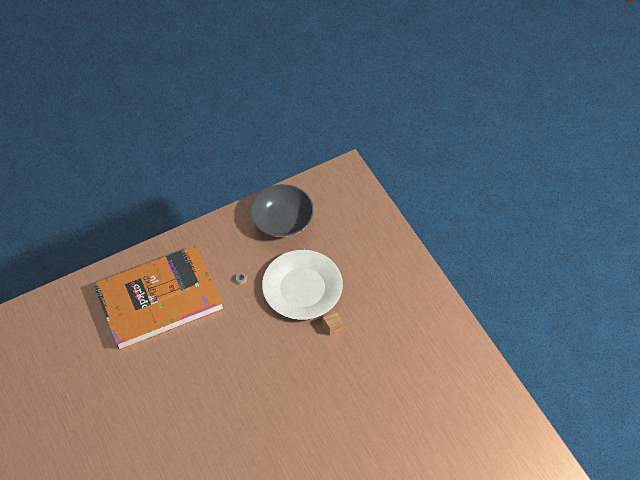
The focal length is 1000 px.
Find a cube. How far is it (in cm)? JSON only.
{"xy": [332, 323], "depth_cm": 189.0}
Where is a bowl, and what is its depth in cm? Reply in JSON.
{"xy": [282, 210], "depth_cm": 205.8}
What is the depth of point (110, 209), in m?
2.812
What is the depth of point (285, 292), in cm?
195.4
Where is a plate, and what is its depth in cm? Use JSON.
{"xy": [302, 284], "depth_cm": 196.4}
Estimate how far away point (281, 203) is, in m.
2.065
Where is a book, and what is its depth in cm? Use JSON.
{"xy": [158, 297], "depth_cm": 192.6}
